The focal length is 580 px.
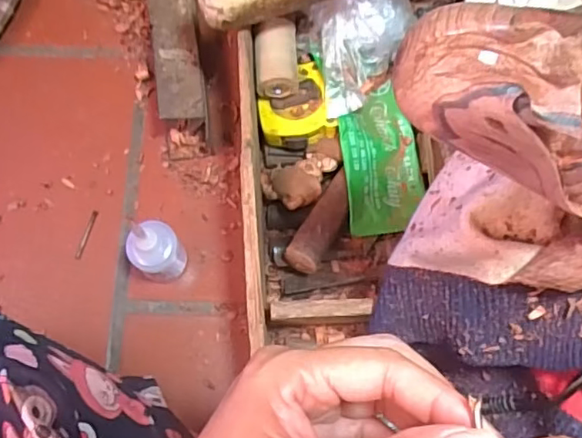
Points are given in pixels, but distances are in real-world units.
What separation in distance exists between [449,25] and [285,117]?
9.52 inches

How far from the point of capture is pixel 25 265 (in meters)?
0.455

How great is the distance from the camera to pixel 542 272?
0.881 feet

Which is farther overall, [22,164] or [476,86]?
[22,164]

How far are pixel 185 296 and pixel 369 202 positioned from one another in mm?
159

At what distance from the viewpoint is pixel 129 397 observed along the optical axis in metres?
0.333

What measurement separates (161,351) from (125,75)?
232mm

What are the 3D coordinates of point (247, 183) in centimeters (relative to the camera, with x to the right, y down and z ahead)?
(-2.7, -2.2, 35.9)

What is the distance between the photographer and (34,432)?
271mm

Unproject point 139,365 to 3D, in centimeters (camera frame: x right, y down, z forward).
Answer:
(-11.2, 10.8, 43.3)

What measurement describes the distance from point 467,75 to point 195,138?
0.325 m

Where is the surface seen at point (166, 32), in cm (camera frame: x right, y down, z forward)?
(-9.5, -14.3, 44.7)

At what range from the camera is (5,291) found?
44.7 centimetres

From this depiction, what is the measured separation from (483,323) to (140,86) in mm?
338

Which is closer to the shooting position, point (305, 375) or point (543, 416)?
point (305, 375)

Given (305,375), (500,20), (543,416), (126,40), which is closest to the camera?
(500,20)

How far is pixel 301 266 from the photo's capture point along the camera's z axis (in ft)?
1.270

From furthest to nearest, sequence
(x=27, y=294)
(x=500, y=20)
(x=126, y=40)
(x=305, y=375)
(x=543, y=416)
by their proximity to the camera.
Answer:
(x=126, y=40), (x=27, y=294), (x=543, y=416), (x=305, y=375), (x=500, y=20)

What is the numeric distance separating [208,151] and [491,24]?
0.326 metres

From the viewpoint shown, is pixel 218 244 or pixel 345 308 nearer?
pixel 345 308

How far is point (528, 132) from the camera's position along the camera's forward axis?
184mm

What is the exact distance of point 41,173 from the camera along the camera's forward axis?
0.470 m

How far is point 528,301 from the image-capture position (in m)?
0.293
